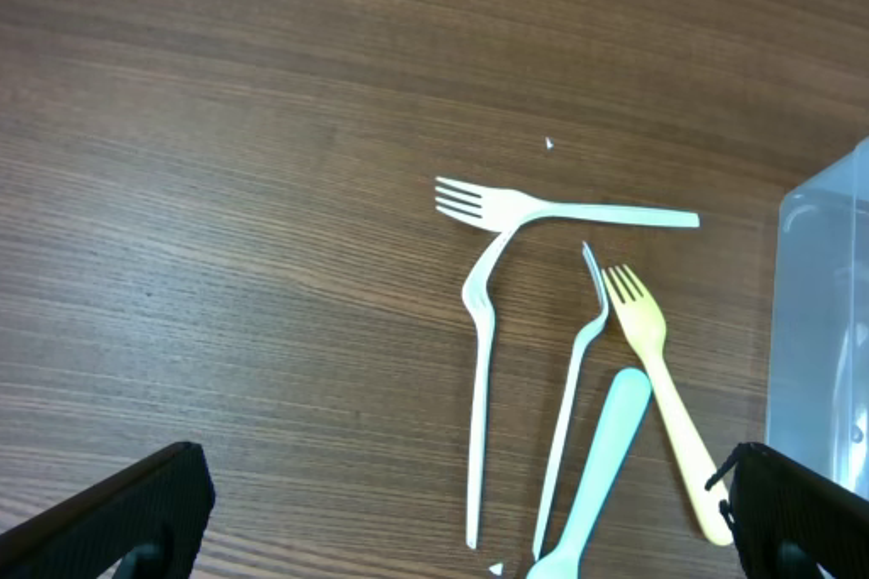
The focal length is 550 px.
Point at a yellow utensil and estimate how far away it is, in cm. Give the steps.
Position in the image: (636, 307)
Edge pixels: (621, 267), (729, 543)
Span in pixels = √((729 − 621)² + (543 − 267)²) = 296 px
Real span ≈ 16.0 cm
Distance = focal length × real span / span in pixels = 550 × 16.0 / 296 = 29.7 cm
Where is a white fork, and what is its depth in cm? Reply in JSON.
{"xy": [493, 209], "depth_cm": 32.4}
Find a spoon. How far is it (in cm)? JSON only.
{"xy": [629, 393], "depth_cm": 30.5}
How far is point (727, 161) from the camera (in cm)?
35.8
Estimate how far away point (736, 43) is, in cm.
38.6
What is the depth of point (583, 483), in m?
0.289
